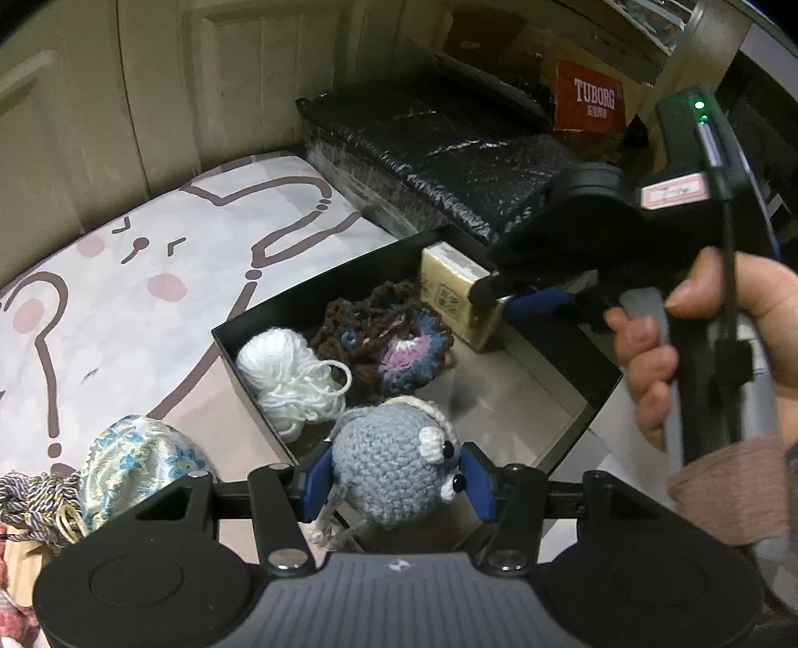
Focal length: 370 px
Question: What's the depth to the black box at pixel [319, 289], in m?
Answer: approximately 0.23m

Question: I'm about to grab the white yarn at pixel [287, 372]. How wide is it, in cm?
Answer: approximately 5cm

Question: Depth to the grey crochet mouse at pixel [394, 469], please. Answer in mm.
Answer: approximately 125mm

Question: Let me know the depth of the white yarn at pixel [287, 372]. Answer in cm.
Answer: approximately 20cm

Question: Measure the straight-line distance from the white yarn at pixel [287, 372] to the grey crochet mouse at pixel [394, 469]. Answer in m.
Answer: approximately 0.10m

